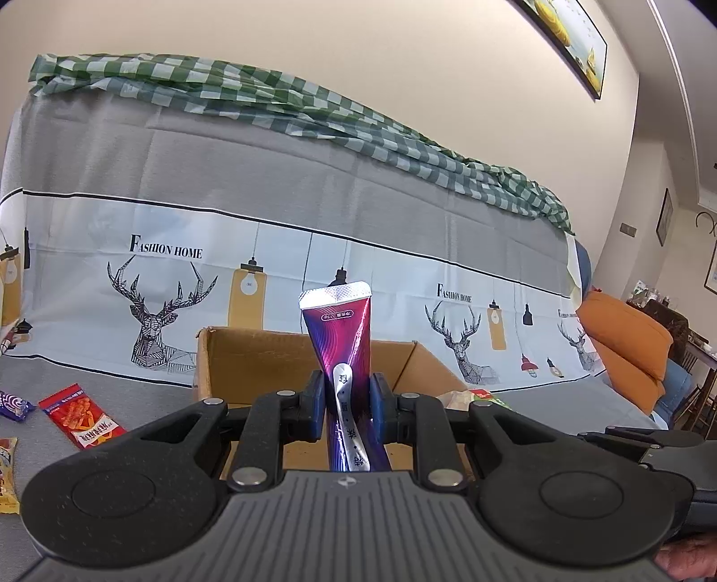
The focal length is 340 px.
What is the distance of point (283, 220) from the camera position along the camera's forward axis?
56.7cm

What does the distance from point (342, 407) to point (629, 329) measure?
4.483ft

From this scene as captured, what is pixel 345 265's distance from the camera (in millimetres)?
630

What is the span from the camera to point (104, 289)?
0.416 meters

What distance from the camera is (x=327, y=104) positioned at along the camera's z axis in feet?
1.929

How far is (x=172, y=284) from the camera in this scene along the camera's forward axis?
0.477 metres

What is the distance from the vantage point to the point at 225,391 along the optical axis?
35.3 cm

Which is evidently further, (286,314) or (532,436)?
(286,314)

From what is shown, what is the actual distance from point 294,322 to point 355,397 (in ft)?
1.516

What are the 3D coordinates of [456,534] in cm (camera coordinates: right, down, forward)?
(1.9, 4.1, 4.5)

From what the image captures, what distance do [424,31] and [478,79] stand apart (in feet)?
0.790

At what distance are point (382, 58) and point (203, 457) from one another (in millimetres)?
917

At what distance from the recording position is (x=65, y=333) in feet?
1.180

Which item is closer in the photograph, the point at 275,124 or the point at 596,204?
the point at 275,124

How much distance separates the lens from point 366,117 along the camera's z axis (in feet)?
2.133

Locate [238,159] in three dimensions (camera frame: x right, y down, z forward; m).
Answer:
(-0.189, -0.239, 0.510)

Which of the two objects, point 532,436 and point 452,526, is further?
point 532,436
